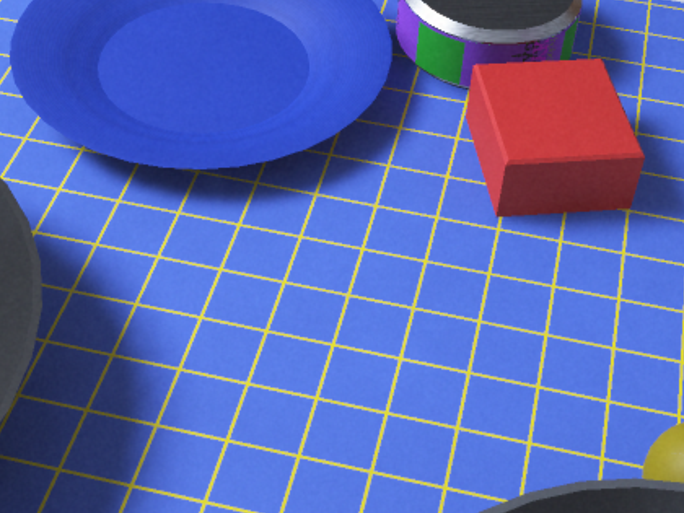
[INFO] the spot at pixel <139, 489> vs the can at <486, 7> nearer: The spot at pixel <139, 489>
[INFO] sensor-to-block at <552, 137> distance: 51.2 cm
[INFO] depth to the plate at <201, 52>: 58.6 cm
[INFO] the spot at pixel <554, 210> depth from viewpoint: 52.4 cm
